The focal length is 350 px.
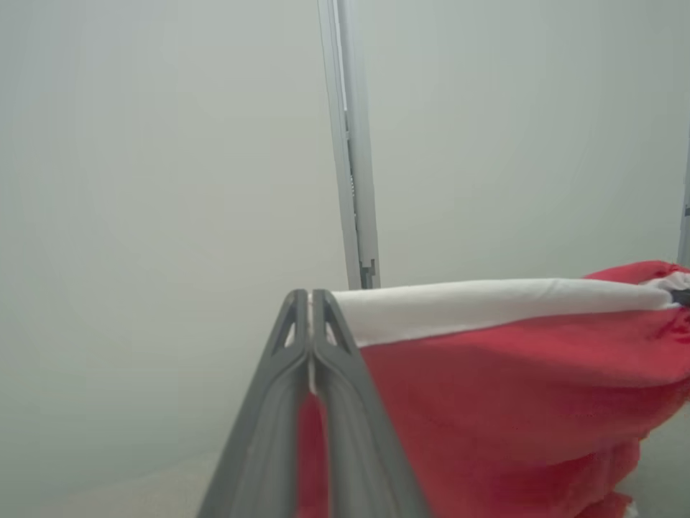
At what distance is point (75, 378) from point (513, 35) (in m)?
0.917

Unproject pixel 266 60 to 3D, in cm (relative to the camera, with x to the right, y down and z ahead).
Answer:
(-11.3, -28.3, 50.5)

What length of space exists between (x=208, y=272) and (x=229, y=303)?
60 millimetres

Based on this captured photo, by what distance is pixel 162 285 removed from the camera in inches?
19.64

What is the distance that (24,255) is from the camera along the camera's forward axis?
1.413 ft

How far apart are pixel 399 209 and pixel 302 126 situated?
0.217 metres

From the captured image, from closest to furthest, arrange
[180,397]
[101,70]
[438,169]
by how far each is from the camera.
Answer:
1. [101,70]
2. [180,397]
3. [438,169]

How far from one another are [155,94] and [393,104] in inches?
14.23

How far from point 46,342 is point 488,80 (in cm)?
82.5

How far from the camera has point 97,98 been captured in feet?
1.433

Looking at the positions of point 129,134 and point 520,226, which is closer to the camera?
point 129,134

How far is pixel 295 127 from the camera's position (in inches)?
21.28

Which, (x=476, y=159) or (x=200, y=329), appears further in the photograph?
(x=476, y=159)

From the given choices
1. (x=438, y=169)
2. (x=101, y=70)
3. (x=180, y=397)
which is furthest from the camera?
(x=438, y=169)

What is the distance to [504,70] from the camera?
0.662 metres

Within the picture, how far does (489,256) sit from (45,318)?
755 millimetres

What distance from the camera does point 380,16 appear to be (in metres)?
0.569

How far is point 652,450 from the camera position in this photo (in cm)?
33.8

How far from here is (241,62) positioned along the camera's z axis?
49.2 centimetres

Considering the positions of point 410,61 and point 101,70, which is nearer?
point 101,70

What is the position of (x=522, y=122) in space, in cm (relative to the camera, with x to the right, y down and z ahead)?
(33.1, -25.5, 69.6)

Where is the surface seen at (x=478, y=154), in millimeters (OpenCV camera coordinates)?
(243, -191, 675)

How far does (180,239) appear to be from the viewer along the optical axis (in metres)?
0.500
